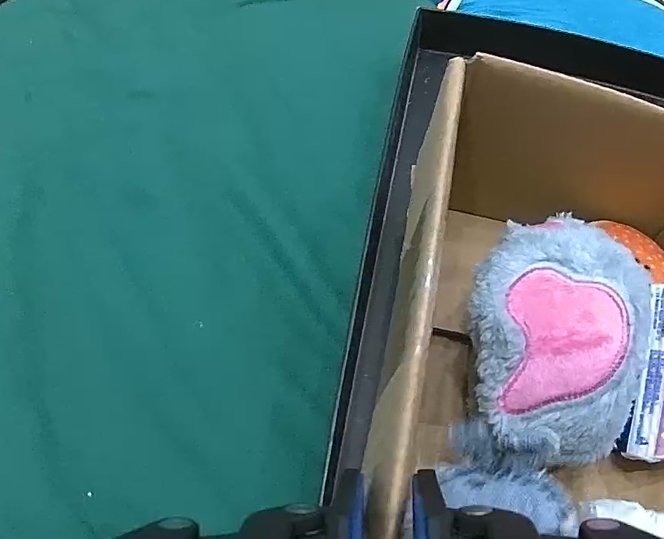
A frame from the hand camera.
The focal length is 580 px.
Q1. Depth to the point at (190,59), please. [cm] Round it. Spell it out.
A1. thirty-seven centimetres

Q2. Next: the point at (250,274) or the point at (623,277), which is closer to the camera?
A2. the point at (623,277)

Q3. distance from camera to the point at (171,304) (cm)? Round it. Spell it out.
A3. twenty-seven centimetres

